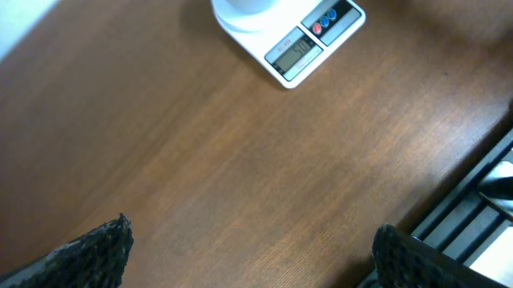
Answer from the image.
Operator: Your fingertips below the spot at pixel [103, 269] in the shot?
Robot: No
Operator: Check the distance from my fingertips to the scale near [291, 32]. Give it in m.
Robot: Roughly 0.345 meters
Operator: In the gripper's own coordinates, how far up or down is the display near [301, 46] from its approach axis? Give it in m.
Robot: Up by 0.035 meters
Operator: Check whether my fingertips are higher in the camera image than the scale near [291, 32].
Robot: No
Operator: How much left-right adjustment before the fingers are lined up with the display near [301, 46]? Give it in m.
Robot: Right by 0.064 meters
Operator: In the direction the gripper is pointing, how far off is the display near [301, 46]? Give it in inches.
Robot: Roughly 12.7 inches
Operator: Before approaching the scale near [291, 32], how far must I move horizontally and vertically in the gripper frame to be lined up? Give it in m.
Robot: Right by 0.049 meters and up by 0.053 meters
